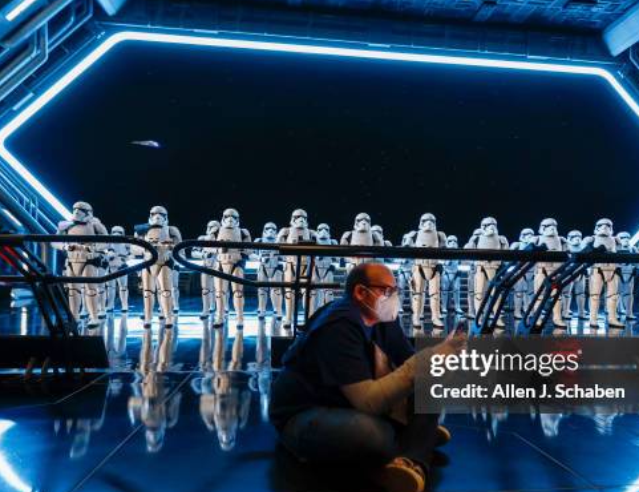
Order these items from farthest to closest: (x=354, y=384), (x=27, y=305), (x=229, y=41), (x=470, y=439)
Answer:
(x=229, y=41), (x=27, y=305), (x=470, y=439), (x=354, y=384)

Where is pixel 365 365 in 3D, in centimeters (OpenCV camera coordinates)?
(22, 55, 228)

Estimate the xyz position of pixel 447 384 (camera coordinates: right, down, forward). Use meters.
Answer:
(0.77, 0.84, 2.97)

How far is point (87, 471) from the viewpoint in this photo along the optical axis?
2.52 meters

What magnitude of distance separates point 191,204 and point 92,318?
790 centimetres

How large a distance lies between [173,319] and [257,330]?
5.16ft

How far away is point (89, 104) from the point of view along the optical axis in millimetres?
15817

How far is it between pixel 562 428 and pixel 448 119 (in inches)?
586

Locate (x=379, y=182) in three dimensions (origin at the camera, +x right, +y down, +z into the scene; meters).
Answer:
(2.01, -2.09, 16.75)

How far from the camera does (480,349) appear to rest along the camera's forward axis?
151 inches

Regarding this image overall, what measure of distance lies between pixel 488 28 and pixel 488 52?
0.79 m

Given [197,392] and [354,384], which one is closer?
[354,384]

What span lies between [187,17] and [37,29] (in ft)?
13.3

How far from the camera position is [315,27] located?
15745 mm

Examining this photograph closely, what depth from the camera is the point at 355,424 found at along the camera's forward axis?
2289 millimetres

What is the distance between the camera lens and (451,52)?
1612 cm

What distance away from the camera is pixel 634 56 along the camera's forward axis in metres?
16.0

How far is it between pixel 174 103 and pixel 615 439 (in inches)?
620

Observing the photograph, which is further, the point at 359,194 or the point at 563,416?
the point at 359,194

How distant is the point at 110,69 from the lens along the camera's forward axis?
15.9m

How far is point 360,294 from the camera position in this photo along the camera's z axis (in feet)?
8.17

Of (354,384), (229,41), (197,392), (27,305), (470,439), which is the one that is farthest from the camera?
(229,41)

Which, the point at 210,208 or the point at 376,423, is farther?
the point at 210,208
